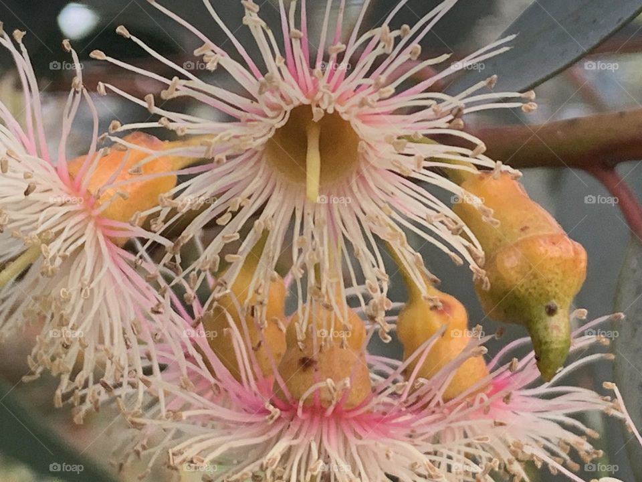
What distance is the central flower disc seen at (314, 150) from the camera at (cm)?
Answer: 10.1 cm.
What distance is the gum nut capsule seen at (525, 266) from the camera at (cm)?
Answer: 9.7 cm.
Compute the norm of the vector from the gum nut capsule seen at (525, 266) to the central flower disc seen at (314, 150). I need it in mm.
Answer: 24 mm.
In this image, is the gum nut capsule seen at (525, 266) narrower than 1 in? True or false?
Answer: True.
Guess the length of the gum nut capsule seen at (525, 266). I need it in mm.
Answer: 20 mm.
